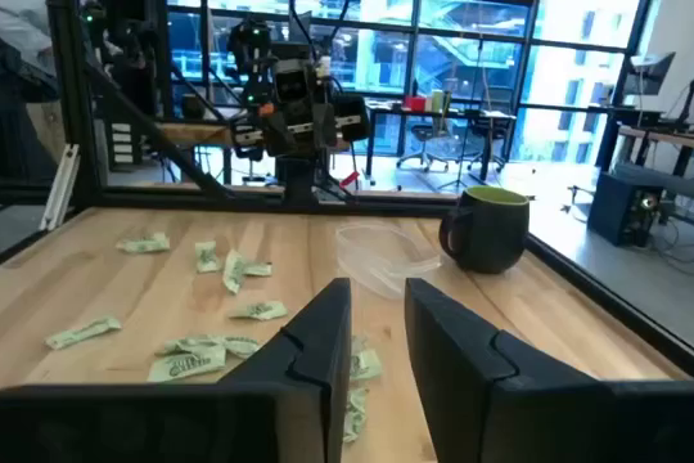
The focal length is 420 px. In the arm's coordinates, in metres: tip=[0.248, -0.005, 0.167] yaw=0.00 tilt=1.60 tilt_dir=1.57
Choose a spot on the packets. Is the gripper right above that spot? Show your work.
Packets: at (202, 344)
Going straight down, the gripper lands: below the picture
Error right in the picture ≈ -0.133 m
Error up in the picture ≈ 0.219 m
Picture right, in the arm's axes = (cos(yaw), sin(yaw)) = (cos(0.00), sin(0.00)) = (1.000, 0.000)
Picture up, in the arm's axes = (-sin(yaw), cos(yaw)) = (0.000, 1.000)
Move = error right × picture right + error up × picture up = -0.133 × (1.000, 0.000) + 0.219 × (0.000, 1.000) = (-0.133, 0.219) m
Target = tip + move = (0.248, -0.005) + (-0.133, 0.219) = (0.115, 0.214) m
Length of the move = √((-0.133)² + 0.219²) = 0.256 m
Lined up (within 0.02 m)? 0.256 ≥ 0.02, so no
